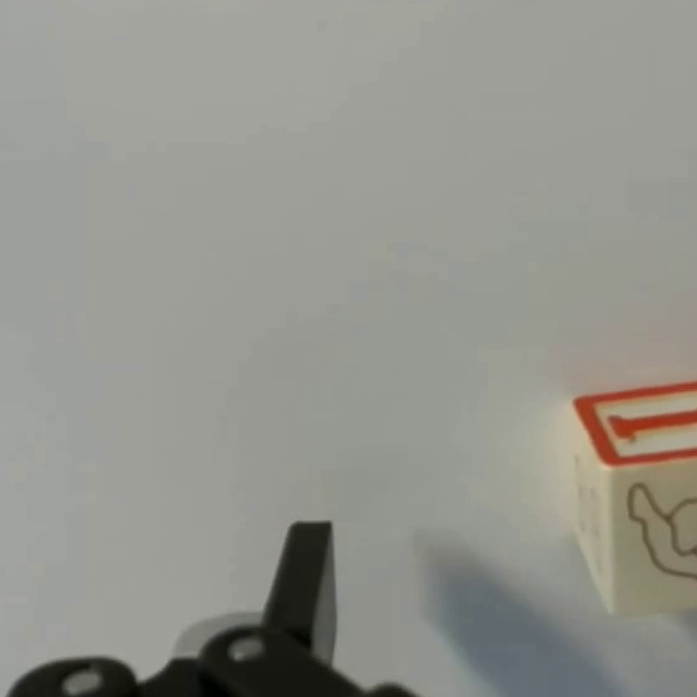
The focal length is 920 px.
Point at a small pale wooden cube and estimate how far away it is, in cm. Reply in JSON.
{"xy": [677, 446], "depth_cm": 14.7}
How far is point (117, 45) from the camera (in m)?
0.142
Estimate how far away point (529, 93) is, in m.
0.148
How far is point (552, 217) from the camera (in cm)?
15.7
